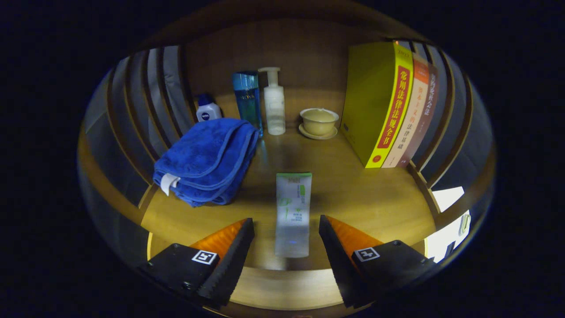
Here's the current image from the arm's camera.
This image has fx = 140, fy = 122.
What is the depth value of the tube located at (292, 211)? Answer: 0.185 metres
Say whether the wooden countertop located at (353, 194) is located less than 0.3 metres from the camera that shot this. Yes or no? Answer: yes
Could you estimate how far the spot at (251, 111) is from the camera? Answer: 0.290 metres
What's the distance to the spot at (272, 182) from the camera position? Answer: 0.229 metres
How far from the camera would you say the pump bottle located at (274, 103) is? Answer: 0.285 metres
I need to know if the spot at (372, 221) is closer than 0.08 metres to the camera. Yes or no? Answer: no
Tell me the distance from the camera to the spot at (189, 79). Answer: 0.253 metres
